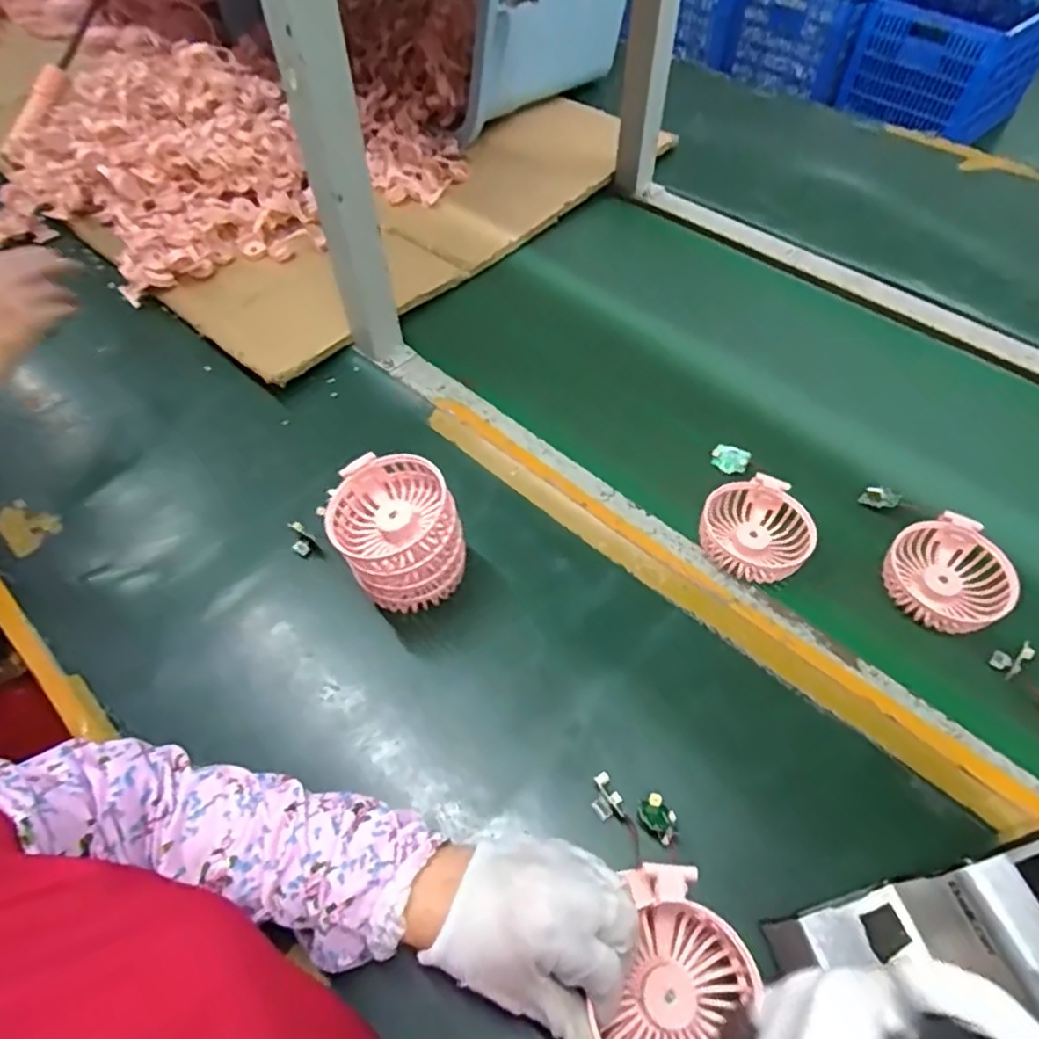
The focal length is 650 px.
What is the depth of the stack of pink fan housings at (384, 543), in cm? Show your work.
Edge pixels: (394, 453), (395, 613)
True span ≈ 12.6 cm
Span in the image = √((395 - 394)² + (613 - 453)²) = 160 px
Depth = focal length × true span / span in the image = 650 × 12.6 / 160 = 51.2 cm
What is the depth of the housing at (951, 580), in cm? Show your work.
Edge pixels: (881, 572), (1017, 573)
True span ≈ 10.8 cm
Span in the image = √((1017 - 881)² + (573 - 572)²) = 136 px
Depth = focal length × true span / span in the image = 650 × 10.8 / 136 = 51.6 cm
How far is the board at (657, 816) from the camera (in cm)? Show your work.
Edge pixels: (641, 801), (676, 841)
True span ≈ 3.4 cm
Span in the image = √((676 - 641)² + (841 - 801)²) = 53 px
Depth = focal length × true span / span in the image = 650 × 3.4 / 53 = 41.7 cm
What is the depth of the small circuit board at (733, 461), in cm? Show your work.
Edge pixels: (710, 459), (751, 459)
True span ≈ 3.8 cm
Span in the image = 751 - 710 = 41 px
Depth = focal length × true span / span in the image = 650 × 3.8 / 41 = 60.2 cm
